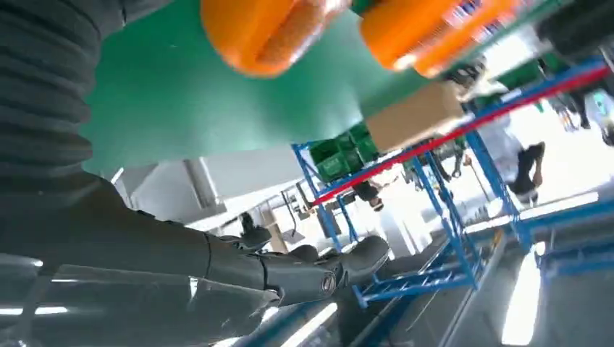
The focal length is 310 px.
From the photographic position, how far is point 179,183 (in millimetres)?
1476

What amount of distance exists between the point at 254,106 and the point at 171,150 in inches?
6.40

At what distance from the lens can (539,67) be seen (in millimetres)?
1932

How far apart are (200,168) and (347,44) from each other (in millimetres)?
1122

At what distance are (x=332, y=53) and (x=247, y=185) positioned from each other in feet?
3.71

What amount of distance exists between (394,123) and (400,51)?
55.0 centimetres

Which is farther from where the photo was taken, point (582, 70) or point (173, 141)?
point (582, 70)

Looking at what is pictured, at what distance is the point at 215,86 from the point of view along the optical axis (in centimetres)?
38.4

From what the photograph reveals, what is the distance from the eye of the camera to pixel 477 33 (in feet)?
1.28

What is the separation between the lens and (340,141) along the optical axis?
3065mm

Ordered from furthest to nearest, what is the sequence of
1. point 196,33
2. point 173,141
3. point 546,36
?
point 546,36
point 173,141
point 196,33

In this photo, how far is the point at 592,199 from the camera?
430.2 centimetres

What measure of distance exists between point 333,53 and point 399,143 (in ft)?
1.68

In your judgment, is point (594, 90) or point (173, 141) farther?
point (594, 90)

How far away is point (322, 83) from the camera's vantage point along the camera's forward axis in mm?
517

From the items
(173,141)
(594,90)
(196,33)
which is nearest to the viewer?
(196,33)

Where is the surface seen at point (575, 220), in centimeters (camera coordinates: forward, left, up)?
(449.1, -389.8, -64.4)

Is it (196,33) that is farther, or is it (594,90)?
(594,90)

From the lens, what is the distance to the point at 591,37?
70.4 cm

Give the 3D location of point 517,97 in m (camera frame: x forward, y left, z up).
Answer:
(2.061, -1.397, 0.523)

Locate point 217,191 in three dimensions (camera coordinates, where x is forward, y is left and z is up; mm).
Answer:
(1382, 394, -71)

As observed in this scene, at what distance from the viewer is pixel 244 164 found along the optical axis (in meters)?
1.53

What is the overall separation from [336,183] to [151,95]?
2.92 metres
